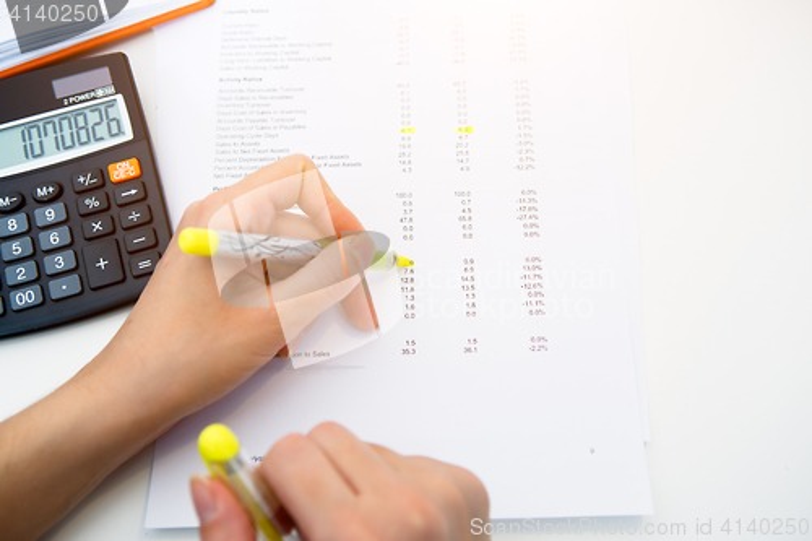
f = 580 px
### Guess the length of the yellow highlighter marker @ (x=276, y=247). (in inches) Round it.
4 inches

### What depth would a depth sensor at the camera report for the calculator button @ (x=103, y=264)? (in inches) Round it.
11 inches

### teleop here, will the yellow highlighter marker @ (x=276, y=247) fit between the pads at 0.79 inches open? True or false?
true

